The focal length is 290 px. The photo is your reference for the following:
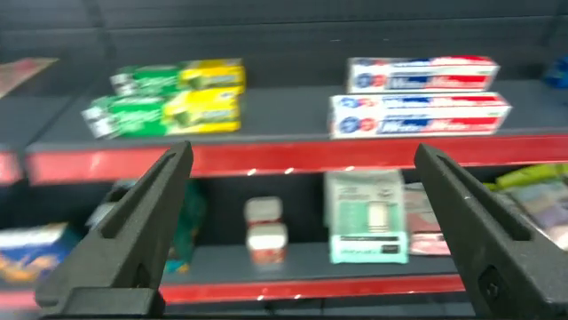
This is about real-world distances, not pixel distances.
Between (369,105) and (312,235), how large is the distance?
0.446 metres

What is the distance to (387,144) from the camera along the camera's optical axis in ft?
1.209

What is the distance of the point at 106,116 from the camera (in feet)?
1.196

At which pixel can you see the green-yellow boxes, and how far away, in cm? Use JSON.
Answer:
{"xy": [164, 111], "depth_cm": 36.6}

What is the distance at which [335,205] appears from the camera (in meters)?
0.672

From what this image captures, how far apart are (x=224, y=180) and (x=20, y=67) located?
456mm

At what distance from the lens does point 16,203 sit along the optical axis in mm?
779

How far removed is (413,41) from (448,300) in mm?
838

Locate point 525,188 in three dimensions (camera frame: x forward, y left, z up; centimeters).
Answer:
(76.7, -63.7, -6.5)

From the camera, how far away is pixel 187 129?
0.382 metres

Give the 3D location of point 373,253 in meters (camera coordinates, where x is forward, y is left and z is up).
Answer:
(0.654, -0.199, -0.200)

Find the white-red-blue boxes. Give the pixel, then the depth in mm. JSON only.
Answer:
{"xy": [417, 114], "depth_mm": 344}

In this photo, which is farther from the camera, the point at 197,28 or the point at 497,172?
the point at 497,172

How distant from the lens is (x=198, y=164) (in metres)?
0.376

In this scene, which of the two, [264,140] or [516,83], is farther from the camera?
[516,83]

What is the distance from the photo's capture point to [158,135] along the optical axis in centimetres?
38.5

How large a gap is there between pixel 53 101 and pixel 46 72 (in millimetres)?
122

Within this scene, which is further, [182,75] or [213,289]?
[213,289]

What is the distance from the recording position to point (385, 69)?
430mm
